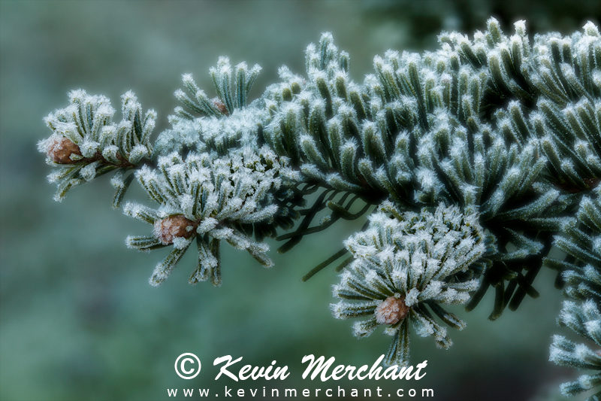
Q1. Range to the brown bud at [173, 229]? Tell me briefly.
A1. Roughly 18.3 cm from the viewpoint.

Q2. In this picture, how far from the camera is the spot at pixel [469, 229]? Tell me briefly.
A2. 17.9 cm, roughly.

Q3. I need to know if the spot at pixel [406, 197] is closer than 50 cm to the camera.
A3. Yes

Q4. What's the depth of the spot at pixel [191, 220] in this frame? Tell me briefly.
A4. Depth: 18.6 cm.

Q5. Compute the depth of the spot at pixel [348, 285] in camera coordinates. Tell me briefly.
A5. Roughly 17.4 cm.

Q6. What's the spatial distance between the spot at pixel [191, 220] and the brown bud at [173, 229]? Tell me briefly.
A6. Best guess: 0.6 cm.

